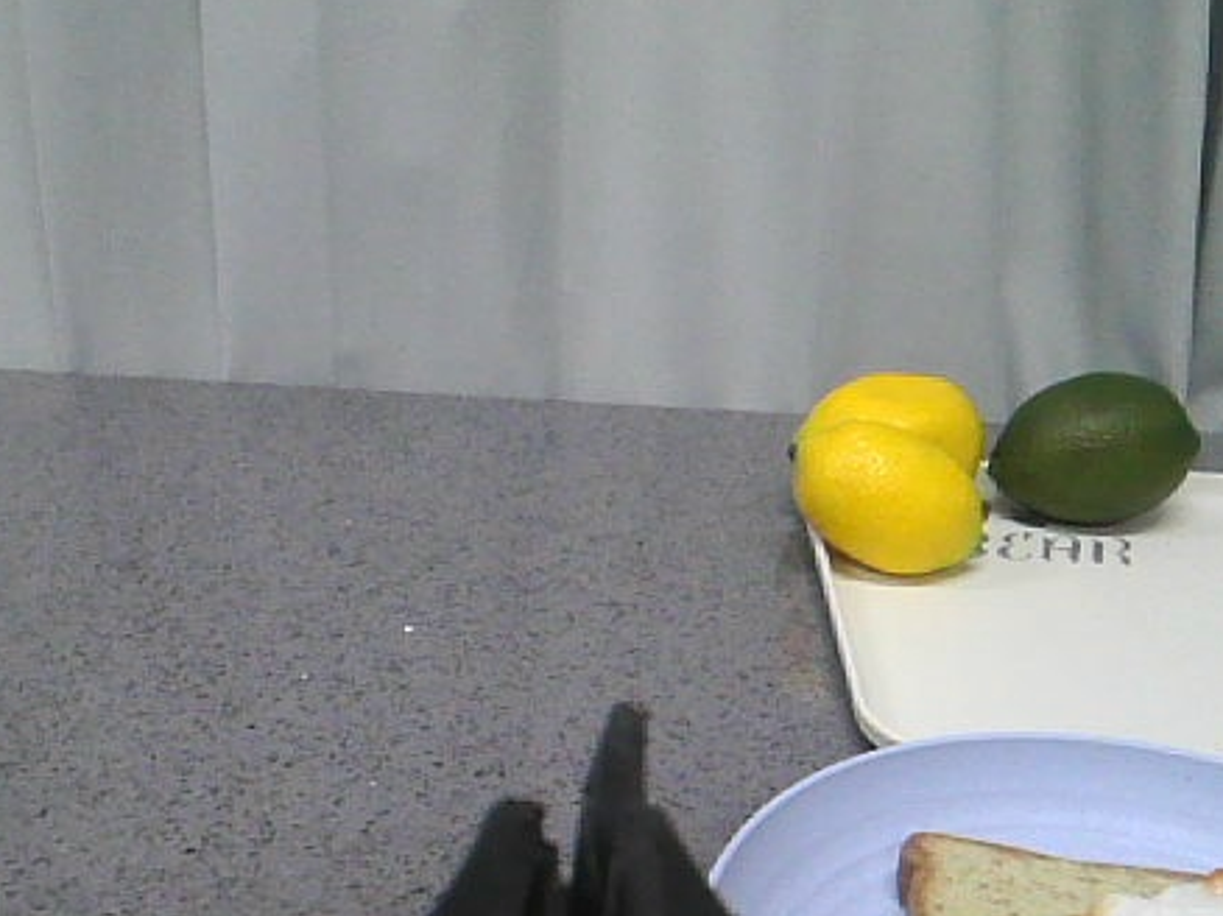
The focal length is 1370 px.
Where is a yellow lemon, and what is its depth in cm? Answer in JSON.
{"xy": [878, 487], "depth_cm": 53.8}
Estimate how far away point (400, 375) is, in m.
0.753
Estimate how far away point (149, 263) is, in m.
0.727
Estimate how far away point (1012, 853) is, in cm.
36.3
